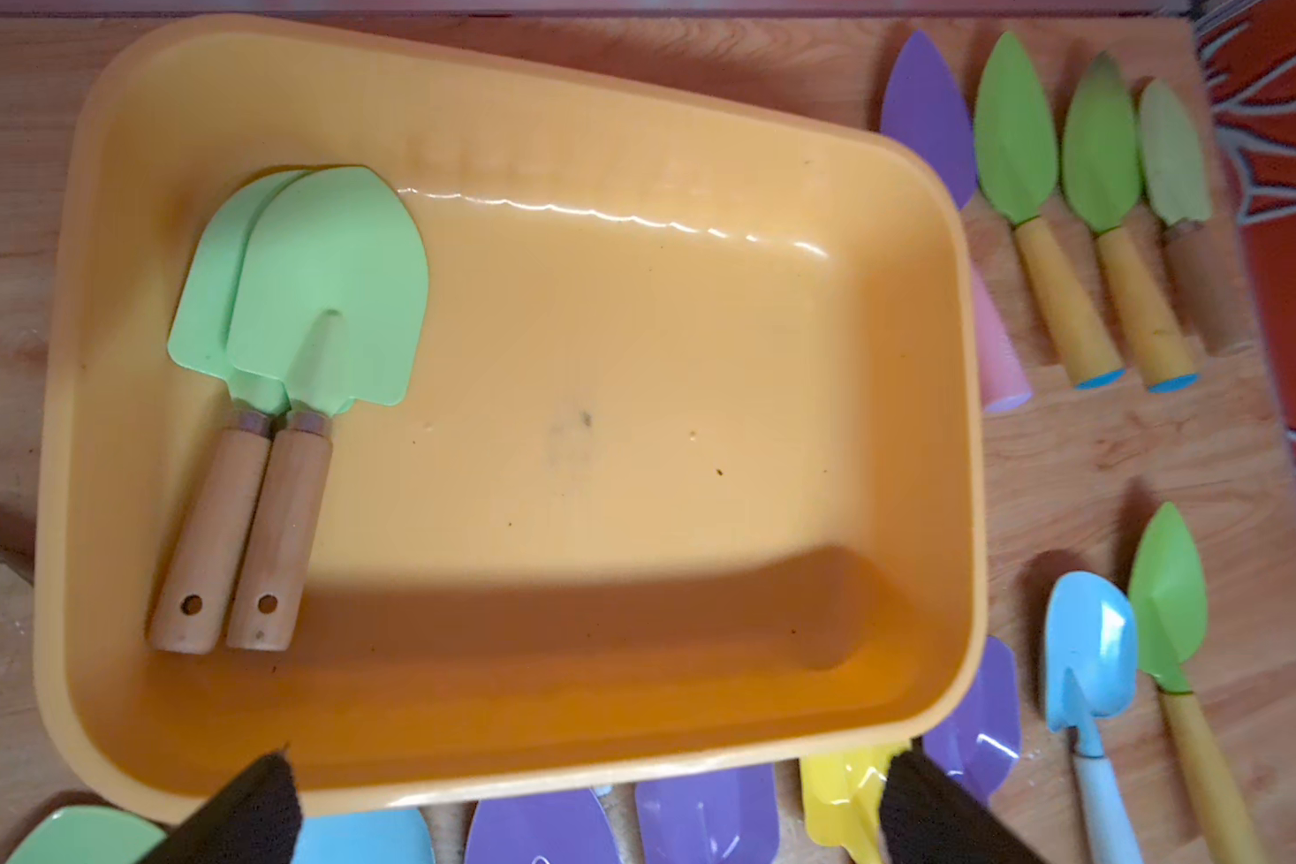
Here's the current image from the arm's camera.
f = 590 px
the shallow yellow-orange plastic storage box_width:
35.8 cm
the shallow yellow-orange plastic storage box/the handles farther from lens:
the shallow yellow-orange plastic storage box
